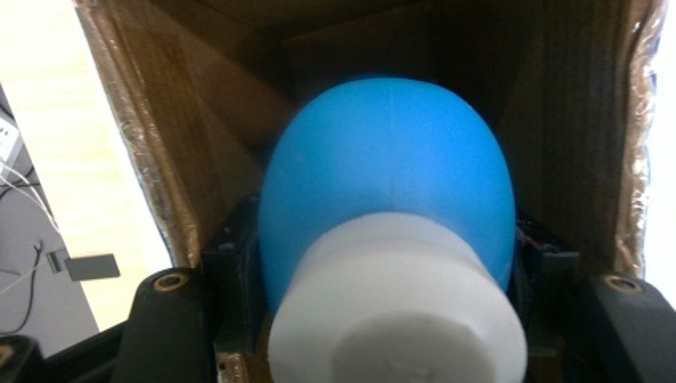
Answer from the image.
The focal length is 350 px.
Tell me the distance between the camera and pixel x=641, y=48.

Roughly 6.0 cm.

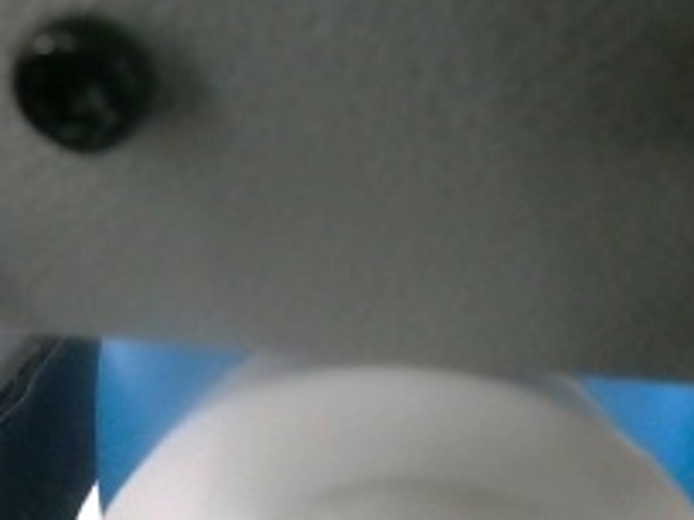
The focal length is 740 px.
Tell me the distance between the camera and pixel x=372, y=501.

Roughly 5.3 cm.

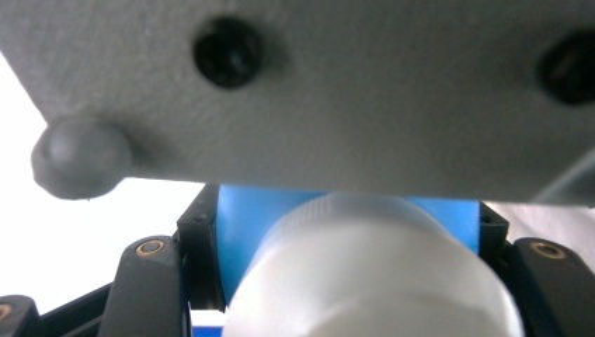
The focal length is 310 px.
Tell me the distance between the camera and the white cap seen at x=372, y=274.

Roughly 5.4 cm.

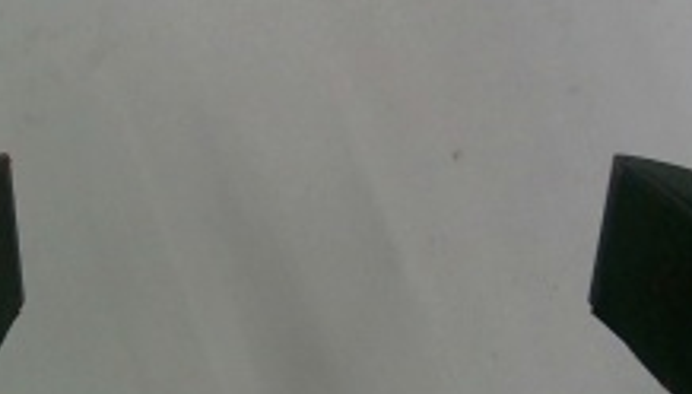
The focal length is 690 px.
Tell me the distance between the camera and the white sheet seen at x=331, y=7.

Roughly 18.3 cm.

